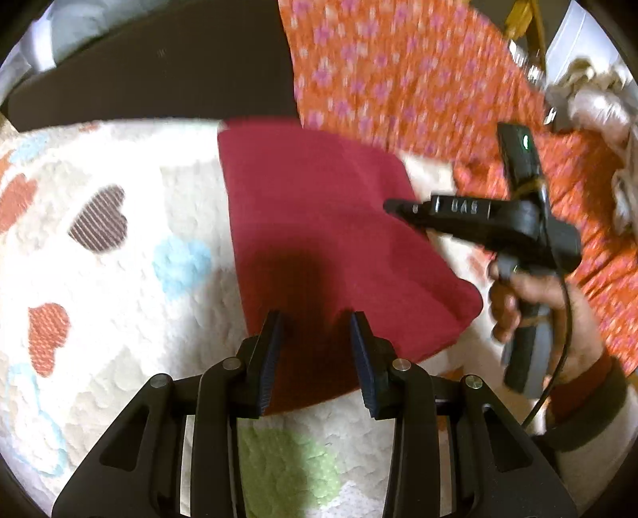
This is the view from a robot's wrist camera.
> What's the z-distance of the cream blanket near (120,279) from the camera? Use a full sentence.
The cream blanket near (120,279) has a depth from the camera of 0.147m.
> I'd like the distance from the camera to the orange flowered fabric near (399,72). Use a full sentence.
Measured from the camera, the orange flowered fabric near (399,72) is 0.312m away.
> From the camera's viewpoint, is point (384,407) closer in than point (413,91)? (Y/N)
Y
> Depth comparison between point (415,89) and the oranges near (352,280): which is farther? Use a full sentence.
I can't find the oranges in this picture.
